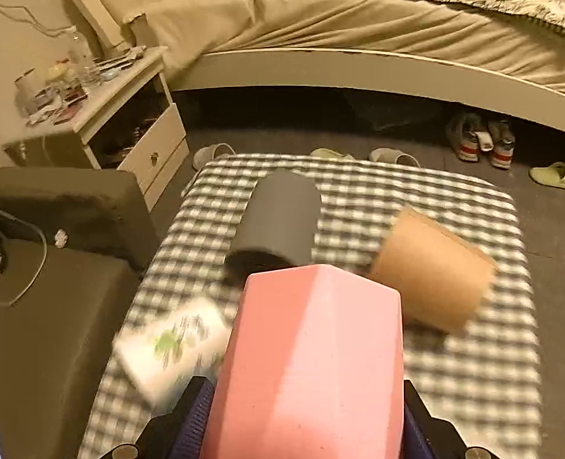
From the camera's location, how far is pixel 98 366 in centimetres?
58.4

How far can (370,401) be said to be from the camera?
86 millimetres

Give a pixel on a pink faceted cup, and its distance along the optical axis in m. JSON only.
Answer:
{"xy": [302, 441], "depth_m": 0.076}

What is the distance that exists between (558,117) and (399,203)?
3.233 ft

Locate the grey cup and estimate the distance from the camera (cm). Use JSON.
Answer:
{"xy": [279, 226], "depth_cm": 29.0}

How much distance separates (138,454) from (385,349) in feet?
0.242

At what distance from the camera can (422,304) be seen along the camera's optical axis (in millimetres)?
247

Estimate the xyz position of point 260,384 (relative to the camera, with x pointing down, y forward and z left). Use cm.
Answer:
(4.0, 8.8, 0.6)

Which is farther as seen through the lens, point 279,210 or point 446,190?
point 446,190

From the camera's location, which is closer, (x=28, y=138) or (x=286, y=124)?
(x=28, y=138)

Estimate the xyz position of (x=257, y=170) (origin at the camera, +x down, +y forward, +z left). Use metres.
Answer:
(-0.075, 0.443, 0.031)

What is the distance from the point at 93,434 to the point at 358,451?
0.939ft

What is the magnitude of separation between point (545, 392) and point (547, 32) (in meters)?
1.019

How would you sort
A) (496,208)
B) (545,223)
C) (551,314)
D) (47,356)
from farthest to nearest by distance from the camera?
(545,223) → (551,314) → (47,356) → (496,208)

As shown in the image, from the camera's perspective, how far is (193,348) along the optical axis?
0.241m

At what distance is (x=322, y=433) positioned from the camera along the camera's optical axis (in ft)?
0.255

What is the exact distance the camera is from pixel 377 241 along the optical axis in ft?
1.143

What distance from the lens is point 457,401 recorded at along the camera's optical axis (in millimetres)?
237

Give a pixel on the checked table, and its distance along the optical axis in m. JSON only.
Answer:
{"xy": [476, 396], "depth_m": 0.236}

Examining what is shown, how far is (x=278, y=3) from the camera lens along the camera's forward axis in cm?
95.5
